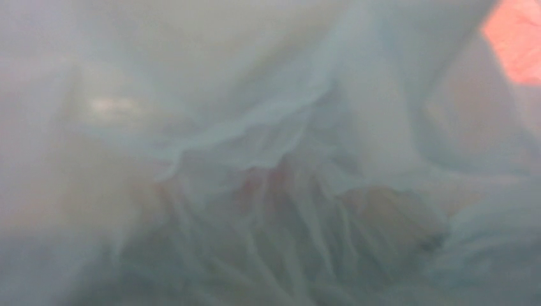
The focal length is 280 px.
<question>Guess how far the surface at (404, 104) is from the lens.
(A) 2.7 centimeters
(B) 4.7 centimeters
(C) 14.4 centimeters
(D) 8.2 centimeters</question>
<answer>C</answer>
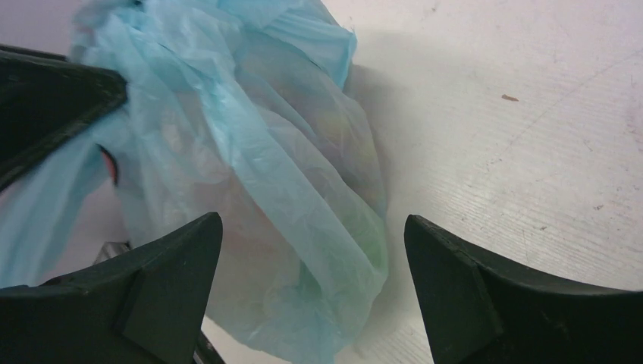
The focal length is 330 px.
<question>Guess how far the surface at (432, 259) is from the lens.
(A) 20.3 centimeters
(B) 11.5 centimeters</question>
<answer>B</answer>
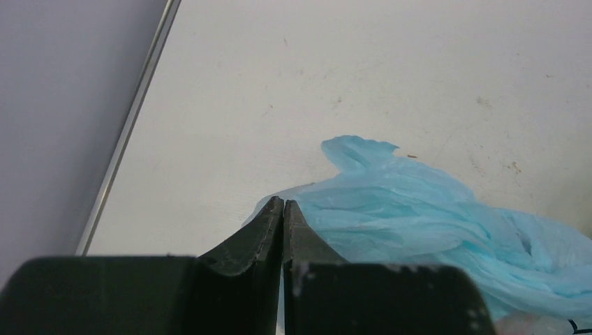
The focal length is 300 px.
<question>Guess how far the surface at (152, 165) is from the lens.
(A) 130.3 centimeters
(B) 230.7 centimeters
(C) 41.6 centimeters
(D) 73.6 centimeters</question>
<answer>C</answer>
